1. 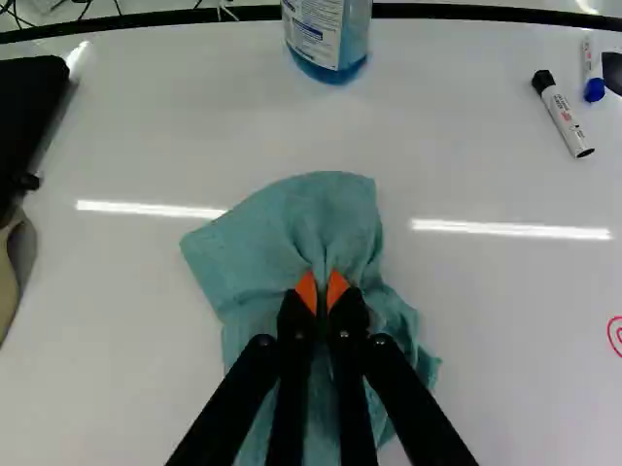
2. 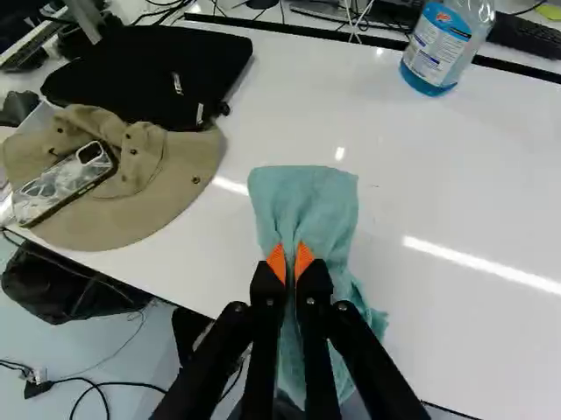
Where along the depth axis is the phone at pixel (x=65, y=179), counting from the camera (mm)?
314 mm

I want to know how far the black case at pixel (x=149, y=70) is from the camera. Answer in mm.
362 mm

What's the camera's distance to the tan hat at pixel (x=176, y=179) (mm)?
321 mm

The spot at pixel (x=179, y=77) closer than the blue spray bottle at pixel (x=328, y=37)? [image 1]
No

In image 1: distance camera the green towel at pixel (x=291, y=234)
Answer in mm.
184 mm

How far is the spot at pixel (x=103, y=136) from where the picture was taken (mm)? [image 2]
325 mm

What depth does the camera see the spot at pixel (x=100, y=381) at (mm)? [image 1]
196 mm

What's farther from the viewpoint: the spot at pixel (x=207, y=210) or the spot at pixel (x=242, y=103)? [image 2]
The spot at pixel (x=242, y=103)

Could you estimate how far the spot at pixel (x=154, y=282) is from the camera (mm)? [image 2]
266 mm

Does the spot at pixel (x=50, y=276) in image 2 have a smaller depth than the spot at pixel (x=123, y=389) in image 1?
No

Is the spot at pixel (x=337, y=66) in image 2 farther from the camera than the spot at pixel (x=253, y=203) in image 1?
Yes

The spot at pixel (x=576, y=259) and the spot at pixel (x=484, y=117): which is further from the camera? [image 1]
The spot at pixel (x=484, y=117)

